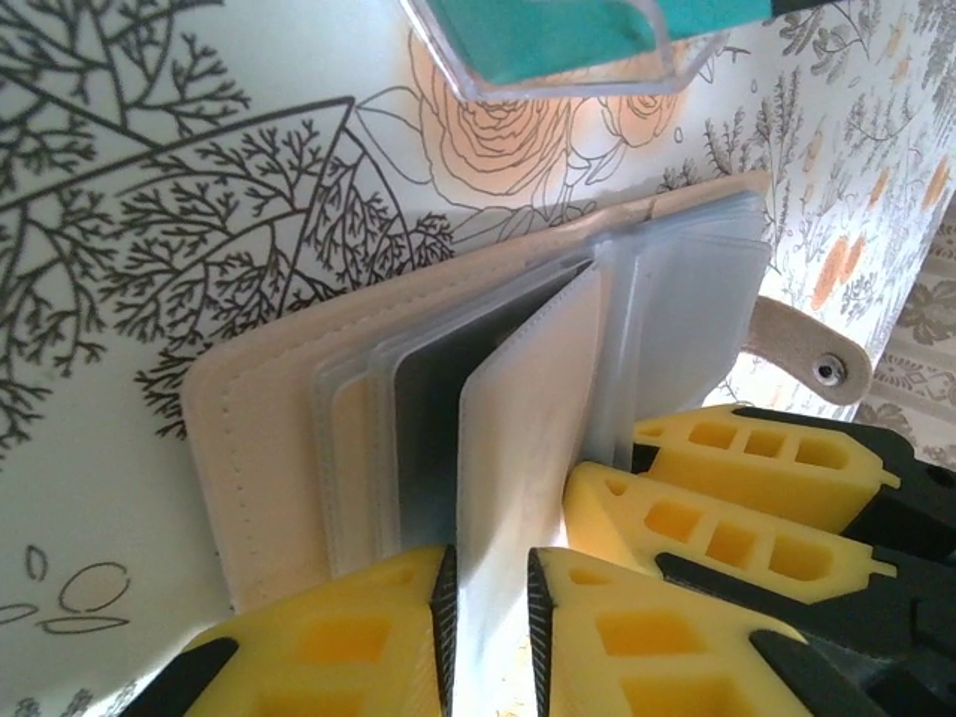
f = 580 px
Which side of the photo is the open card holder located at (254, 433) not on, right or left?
right
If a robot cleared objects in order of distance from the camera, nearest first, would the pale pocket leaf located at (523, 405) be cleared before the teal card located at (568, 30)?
no
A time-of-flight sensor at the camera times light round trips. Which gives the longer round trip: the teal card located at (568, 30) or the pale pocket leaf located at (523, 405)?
the pale pocket leaf
